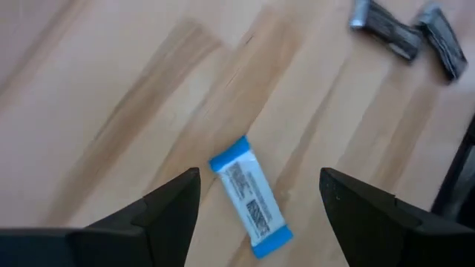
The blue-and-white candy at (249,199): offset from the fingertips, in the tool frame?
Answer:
Left by 0.3 centimetres, down by 5.3 centimetres, forward by 6.0 centimetres
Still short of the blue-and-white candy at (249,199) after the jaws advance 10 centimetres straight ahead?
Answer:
No
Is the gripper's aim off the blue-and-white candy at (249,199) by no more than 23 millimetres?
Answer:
No
